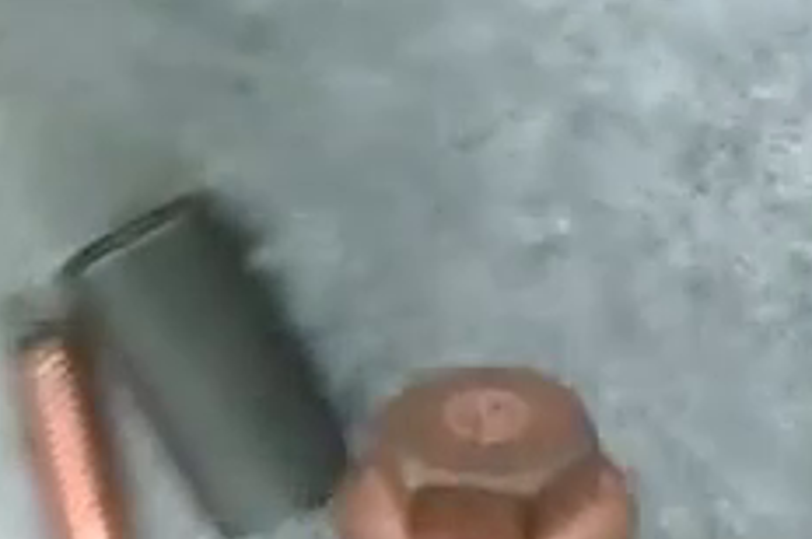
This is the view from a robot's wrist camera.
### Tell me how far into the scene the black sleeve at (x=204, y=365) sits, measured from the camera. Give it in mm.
Close to 160 mm.

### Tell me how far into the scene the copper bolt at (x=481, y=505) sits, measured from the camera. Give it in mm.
Close to 117 mm.

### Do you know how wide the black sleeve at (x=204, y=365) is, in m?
Something like 0.018 m.

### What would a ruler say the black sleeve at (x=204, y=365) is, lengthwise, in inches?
My estimate is 1.4 in.

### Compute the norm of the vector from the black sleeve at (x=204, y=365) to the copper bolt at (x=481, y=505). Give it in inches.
approx 2.1 in

